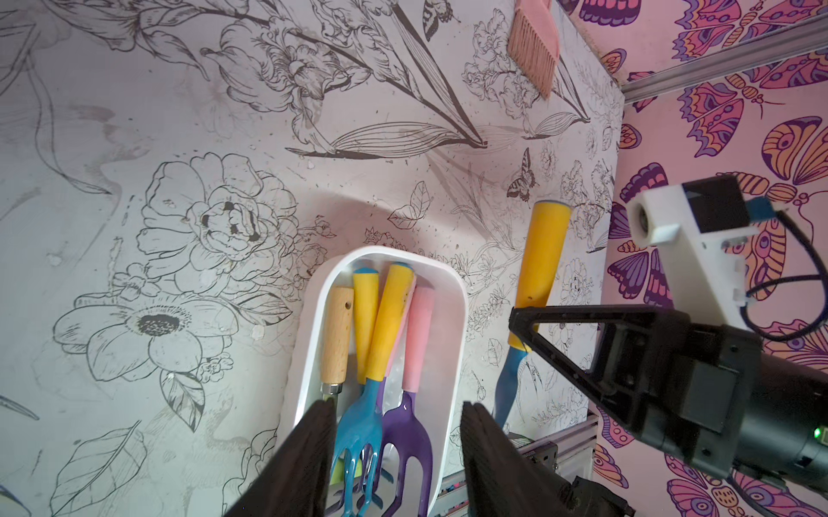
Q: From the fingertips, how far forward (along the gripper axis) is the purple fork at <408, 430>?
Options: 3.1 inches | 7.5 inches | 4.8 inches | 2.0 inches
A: 4.8 inches
